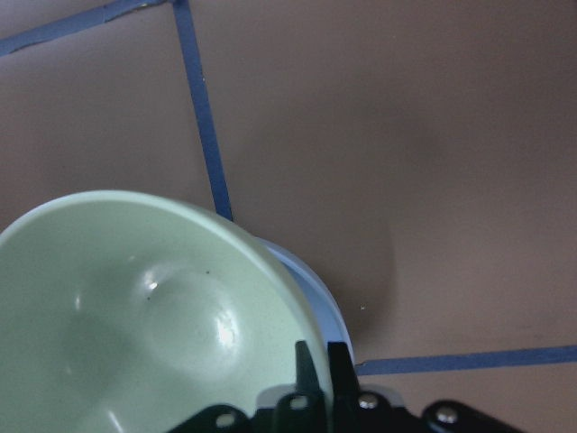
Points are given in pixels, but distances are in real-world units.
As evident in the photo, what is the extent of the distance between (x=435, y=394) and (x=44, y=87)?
312 millimetres

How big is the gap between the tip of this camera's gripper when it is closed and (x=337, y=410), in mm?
46

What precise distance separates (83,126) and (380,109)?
0.19 metres

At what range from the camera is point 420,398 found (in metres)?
0.26

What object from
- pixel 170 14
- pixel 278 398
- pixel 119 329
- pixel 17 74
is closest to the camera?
pixel 278 398

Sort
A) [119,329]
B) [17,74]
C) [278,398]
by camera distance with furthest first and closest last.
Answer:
1. [17,74]
2. [119,329]
3. [278,398]

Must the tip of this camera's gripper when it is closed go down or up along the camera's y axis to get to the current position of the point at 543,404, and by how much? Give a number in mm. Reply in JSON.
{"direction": "down", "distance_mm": 51}

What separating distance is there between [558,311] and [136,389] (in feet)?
0.73

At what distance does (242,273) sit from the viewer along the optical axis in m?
0.19

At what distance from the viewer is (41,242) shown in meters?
0.16

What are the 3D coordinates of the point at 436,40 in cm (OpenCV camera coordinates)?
(7.6, -9.1, 21.7)

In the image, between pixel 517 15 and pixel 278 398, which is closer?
pixel 278 398

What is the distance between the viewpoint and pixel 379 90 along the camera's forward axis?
0.23 metres

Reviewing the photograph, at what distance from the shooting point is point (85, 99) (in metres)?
0.27

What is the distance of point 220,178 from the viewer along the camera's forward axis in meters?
0.26

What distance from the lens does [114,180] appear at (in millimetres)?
272

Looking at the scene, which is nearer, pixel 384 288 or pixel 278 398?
pixel 278 398

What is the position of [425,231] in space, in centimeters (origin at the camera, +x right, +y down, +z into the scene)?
(7.6, 0.8, 23.6)

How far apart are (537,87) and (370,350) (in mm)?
172

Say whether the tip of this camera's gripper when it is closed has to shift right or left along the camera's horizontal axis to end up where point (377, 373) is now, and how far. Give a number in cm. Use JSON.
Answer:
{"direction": "right", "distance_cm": 4.2}

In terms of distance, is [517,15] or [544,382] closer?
[517,15]

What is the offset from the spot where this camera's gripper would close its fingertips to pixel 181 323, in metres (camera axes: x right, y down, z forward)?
(-0.064, -0.006, 0.042)

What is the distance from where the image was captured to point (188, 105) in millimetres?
252

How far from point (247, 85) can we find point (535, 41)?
151 millimetres

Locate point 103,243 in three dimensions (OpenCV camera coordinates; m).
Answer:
(-0.078, 0.011, 0.174)

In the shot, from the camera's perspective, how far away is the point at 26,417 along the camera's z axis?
0.16 m

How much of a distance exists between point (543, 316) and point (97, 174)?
0.28 metres
